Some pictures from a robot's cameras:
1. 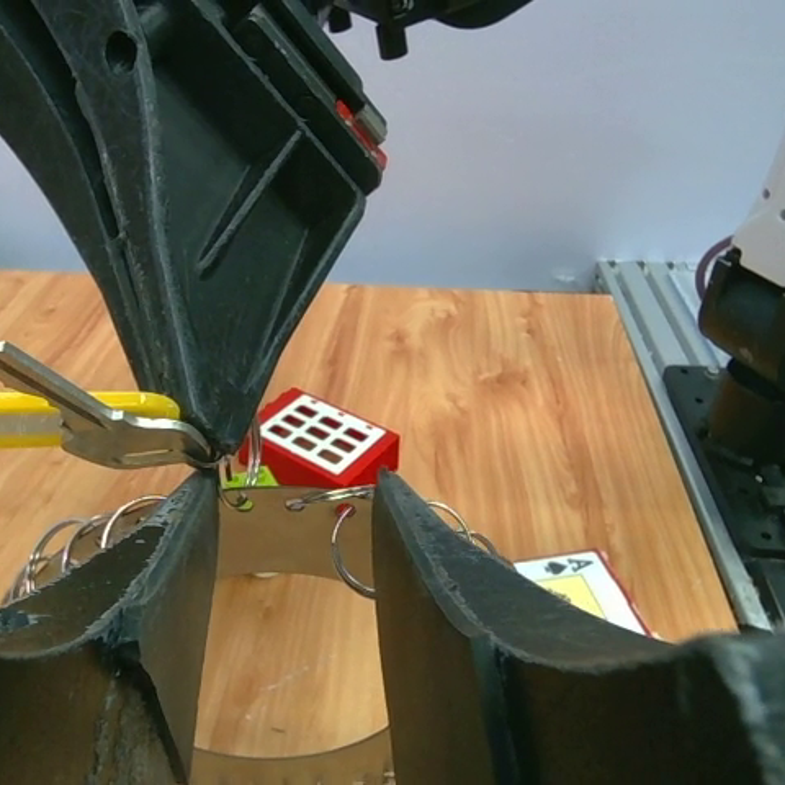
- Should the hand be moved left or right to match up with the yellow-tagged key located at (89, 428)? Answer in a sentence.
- The answer is left.
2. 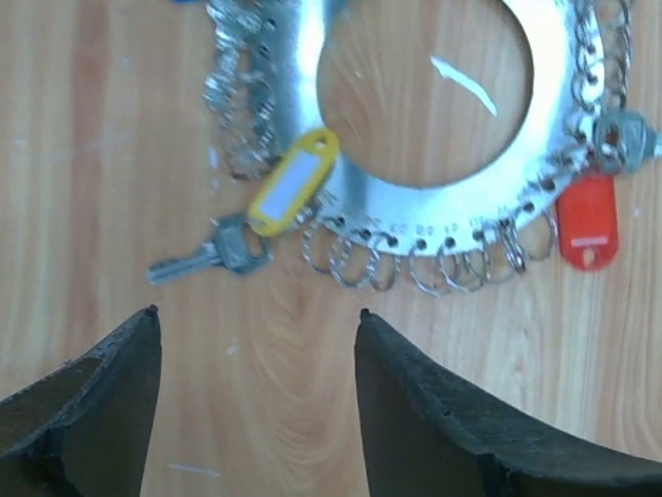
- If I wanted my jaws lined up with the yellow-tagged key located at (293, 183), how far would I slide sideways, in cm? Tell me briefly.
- About 1.2 cm right, I think.
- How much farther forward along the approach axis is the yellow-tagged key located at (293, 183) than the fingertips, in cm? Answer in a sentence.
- That'd be 9.0 cm.
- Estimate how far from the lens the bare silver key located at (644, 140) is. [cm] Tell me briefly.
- Approximately 23.9 cm.
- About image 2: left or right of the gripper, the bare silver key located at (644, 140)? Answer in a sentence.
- I'm going with right.
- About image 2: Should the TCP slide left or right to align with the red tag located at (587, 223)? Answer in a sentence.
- That's right.
